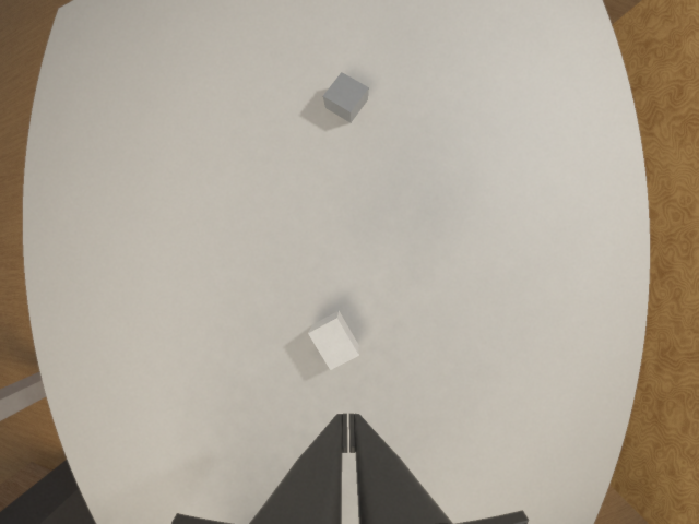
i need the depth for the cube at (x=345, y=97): 26.2 cm.
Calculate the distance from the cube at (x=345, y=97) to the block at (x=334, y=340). 19.7 cm.
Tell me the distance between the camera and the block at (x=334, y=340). 27.2 cm.
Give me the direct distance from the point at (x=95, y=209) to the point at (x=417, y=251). 33.4 cm.
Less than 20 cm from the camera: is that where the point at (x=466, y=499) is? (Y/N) N.
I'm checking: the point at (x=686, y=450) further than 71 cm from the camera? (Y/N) N.
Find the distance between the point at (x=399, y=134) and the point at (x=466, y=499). 39.1 cm.
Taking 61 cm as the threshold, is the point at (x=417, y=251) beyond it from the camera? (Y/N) N.
